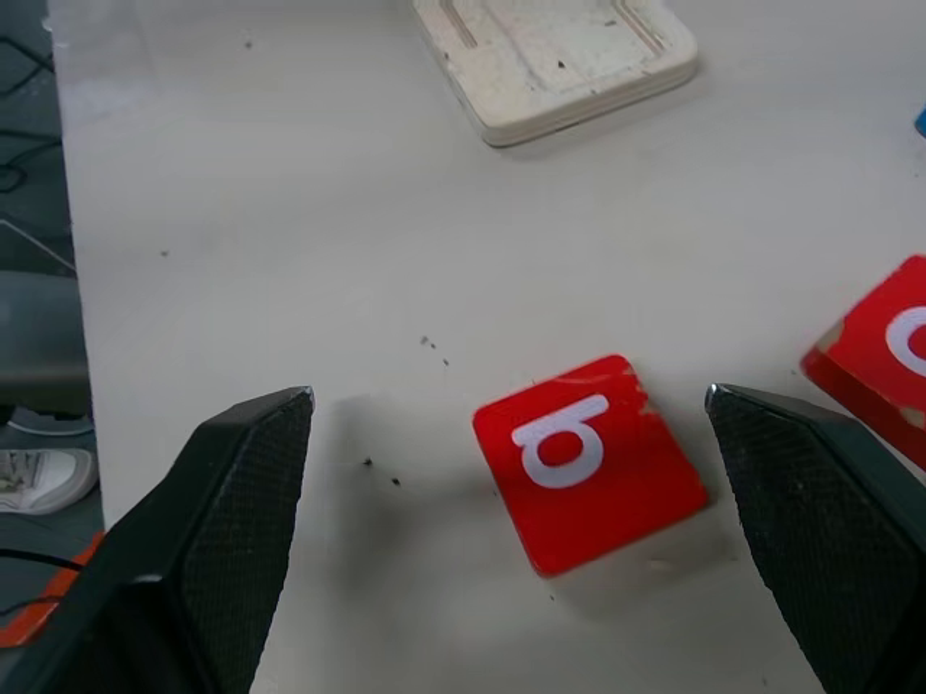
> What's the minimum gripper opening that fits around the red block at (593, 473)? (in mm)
roughly 30 millimetres
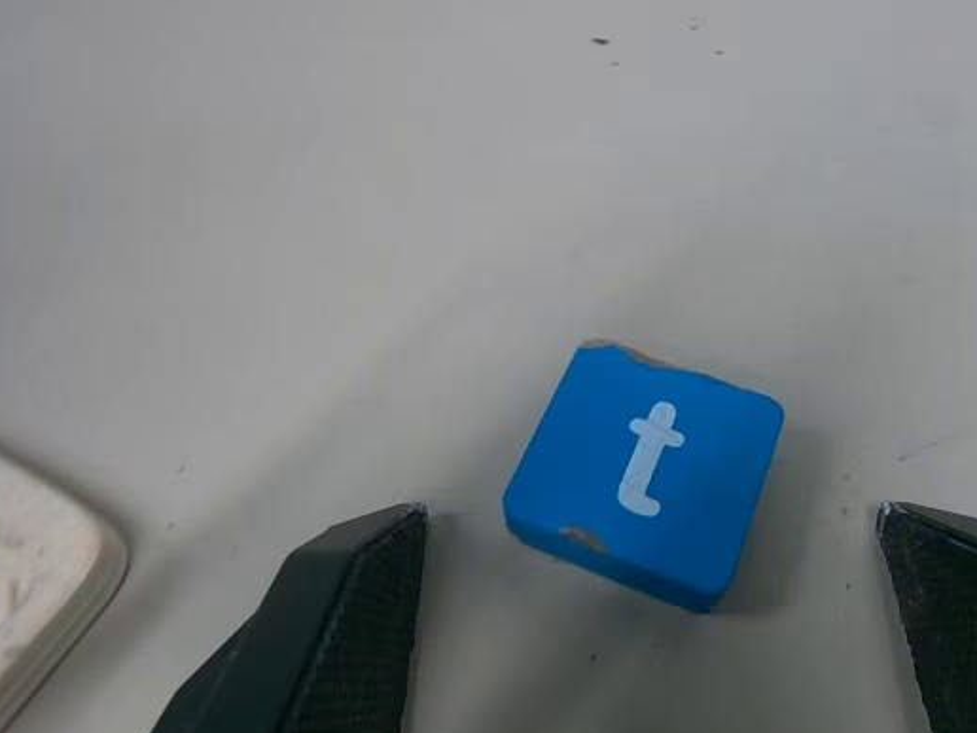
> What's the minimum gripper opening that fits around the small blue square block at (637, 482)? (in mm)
roughly 30 millimetres
